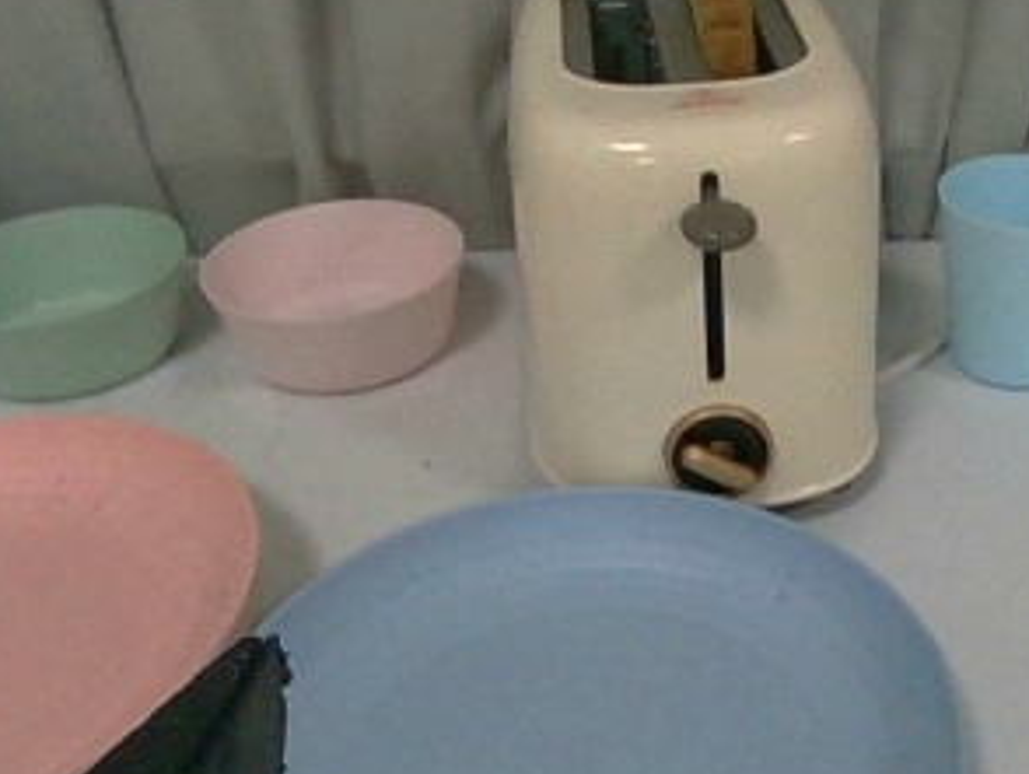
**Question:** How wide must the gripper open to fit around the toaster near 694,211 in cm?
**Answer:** 12.6 cm.

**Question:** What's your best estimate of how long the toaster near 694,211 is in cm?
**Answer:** 18.7 cm.

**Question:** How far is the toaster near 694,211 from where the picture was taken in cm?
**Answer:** 44.7 cm.

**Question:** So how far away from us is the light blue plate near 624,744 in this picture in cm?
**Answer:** 42.9 cm.

